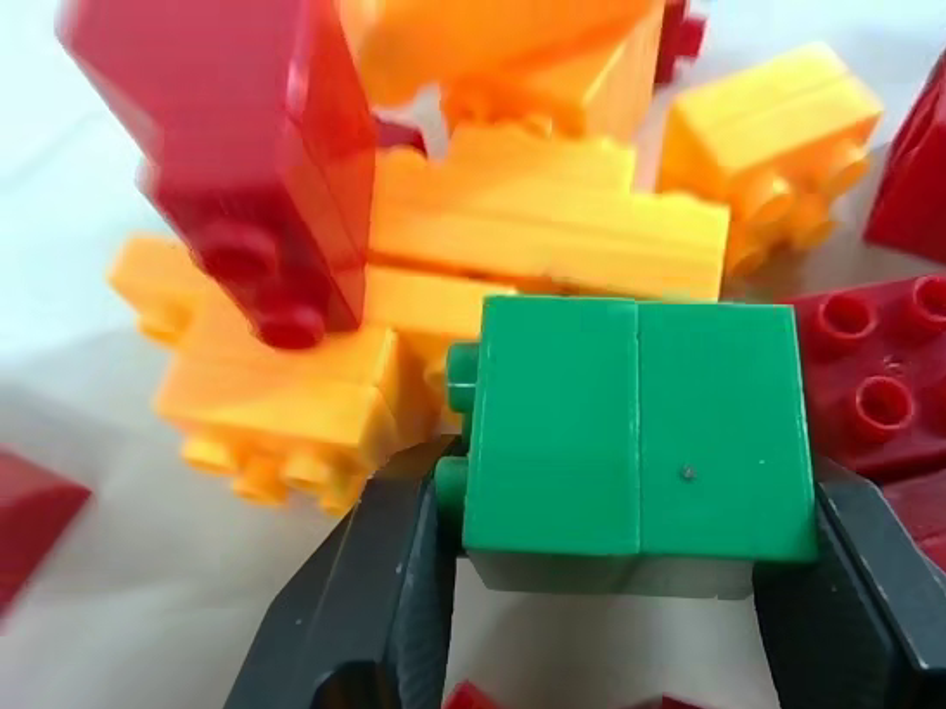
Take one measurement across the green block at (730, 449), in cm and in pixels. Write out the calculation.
Physical span ≈ 2.0 cm
Edges: (641, 449), (807, 450)
Apparent span = √((807 − 641)² + (450 − 449)²) = 166 px
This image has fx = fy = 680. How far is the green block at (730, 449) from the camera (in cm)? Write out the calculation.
Depth = focal length × physical span / apparent span = 680 × 2.0 / 166 = 8.2 cm
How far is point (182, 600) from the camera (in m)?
0.111
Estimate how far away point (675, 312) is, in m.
0.089
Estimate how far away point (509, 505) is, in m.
0.077
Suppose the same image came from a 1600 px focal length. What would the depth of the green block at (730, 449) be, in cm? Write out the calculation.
Depth = focal length × physical span / apparent span = 1600 × 2.0 / 166 = 19.3 cm
